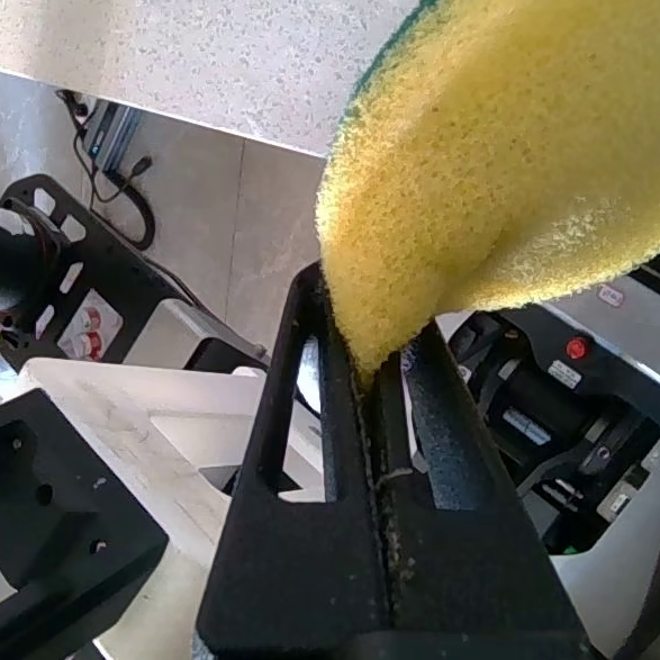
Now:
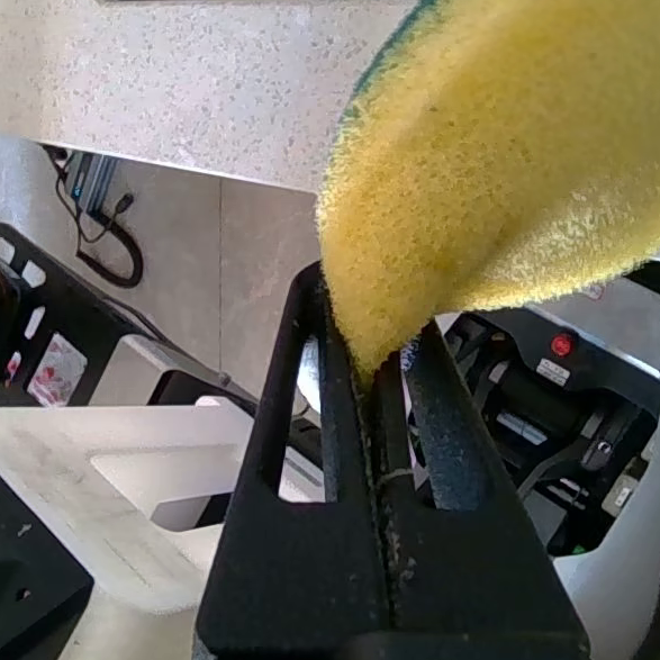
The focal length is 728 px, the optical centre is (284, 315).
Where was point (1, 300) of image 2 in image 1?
[41, 252]
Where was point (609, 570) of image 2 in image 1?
[598, 574]
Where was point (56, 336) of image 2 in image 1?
[92, 293]
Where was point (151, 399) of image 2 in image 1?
[187, 365]
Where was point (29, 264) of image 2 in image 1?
[69, 219]
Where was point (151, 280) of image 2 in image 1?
[162, 246]
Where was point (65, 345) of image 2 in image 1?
[101, 303]
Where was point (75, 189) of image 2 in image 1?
[93, 147]
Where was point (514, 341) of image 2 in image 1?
[528, 340]
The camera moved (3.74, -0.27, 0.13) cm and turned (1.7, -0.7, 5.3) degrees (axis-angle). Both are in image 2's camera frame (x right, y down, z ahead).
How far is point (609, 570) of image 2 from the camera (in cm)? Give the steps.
In image 1: (598, 574)
Lens distortion: small
Corrected for the turn = (598, 574) rotated by (-1.7, 0.7, -5.3) degrees = (636, 569)
Disparity in x = 636 - 609 = 27 px
Pixels from centre = 636 - 284 = 352 px
Depth = (focal length * move right - pixels from centre * move ahead) / disparity = (728 * 3.74 - 352 * 0.13) / 27 = (2722.72 - 45.76) / 27 = 2676.96 / 27 = 99.1 cm
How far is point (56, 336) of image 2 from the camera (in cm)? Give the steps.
In image 1: (92, 293)
Lens distortion: small
Corrected for the turn = (92, 293) rotated by (-1.7, 0.7, -5.3) degrees = (101, 332)
Disparity in x = 101 - 56 = 45 px
Pixels from centre = 101 - 284 = -183 px
Depth = (focal length * move right - pixels from centre * move ahead) / disparity = (728 * 3.74 - (-183) * 0.13) / 45 = (2722.72 - (-23.79)) / 45 = 2746.51 / 45 = 61.0 cm
